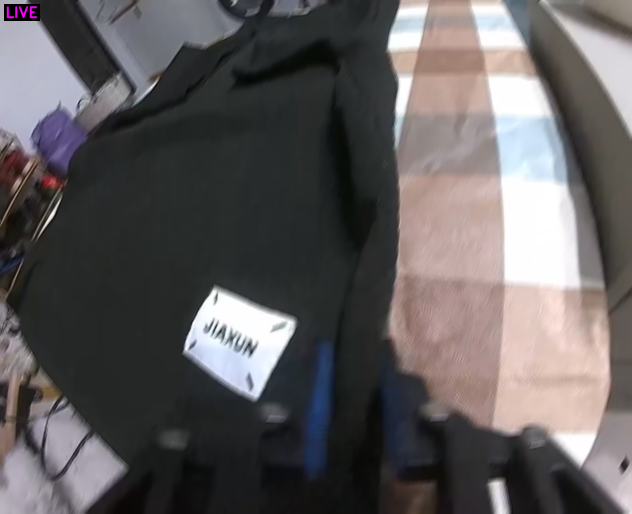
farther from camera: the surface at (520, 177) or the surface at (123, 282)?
I think the surface at (123, 282).
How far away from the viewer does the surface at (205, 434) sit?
Roughly 2.8in.
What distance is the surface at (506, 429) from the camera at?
4.0in from the camera.
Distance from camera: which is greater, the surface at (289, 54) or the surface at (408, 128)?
The surface at (289, 54) sits farther back.
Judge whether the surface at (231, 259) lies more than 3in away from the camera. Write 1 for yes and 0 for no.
1
